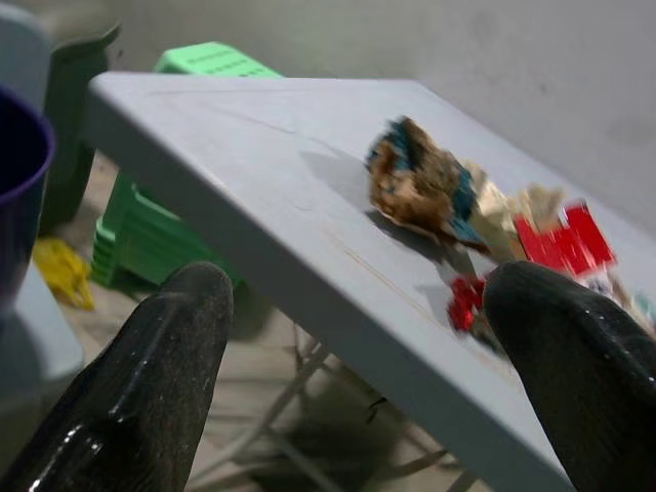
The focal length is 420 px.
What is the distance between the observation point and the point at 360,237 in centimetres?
27.4

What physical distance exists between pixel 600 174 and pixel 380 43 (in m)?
0.533

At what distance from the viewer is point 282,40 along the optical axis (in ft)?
3.137

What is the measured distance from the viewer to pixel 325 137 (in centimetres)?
37.8

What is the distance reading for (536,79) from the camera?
32.58 inches

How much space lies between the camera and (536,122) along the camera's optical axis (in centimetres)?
84.8

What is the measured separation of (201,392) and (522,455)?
19.3cm

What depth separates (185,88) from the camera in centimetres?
32.2

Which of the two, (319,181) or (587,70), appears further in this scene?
(587,70)

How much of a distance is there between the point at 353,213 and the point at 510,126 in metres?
0.708

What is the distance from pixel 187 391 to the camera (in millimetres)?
73

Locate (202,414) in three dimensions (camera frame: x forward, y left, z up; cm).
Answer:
(8.4, 2.7, -3.4)

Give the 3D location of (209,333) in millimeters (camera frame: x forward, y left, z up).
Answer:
(85, 25, -18)

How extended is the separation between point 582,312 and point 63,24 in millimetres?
1029

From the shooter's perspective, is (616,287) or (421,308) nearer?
(421,308)

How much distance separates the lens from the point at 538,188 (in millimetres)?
362

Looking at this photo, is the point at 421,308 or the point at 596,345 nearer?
the point at 596,345

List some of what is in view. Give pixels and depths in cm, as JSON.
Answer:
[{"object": "crumpled brown ball", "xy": [421, 185], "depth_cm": 32.6}]
